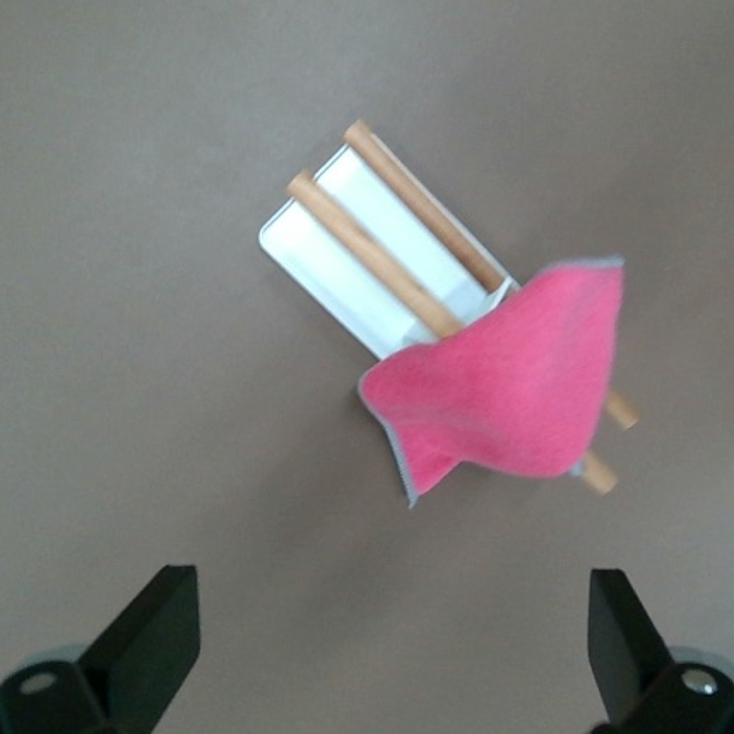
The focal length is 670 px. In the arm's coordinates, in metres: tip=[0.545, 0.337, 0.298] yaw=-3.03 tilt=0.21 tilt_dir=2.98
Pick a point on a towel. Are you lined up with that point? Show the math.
Towel: pixel (510, 384)
Where the gripper would land: (336, 360)
Gap right in the picture ~ 0.081 m
Gap up in the picture ~ 0.010 m, ignoring height (the point only appears below the landing spot because of the viewpoint)
Picture right, in the arm's axes = (cos(yaw), sin(yaw)) = (cos(-3.03), sin(-3.03)) = (-0.994, -0.111)
Picture up, in the arm's axes = (-sin(yaw), cos(yaw)) = (0.111, -0.994)
Move = gap right * picture right + gap up * picture up = 0.081 * (-0.994, -0.111) + 0.010 * (0.111, -0.994) = (-0.079, -0.019) m
Goal = tip + move = (0.545, 0.337) + (-0.079, -0.019) = (0.466, 0.318) m
Length of the move = sqrt((-0.079)**2 + (-0.019)**2) = 0.081 m
Lined up (within 0.02 m)? 0.081 >= 0.02, so no
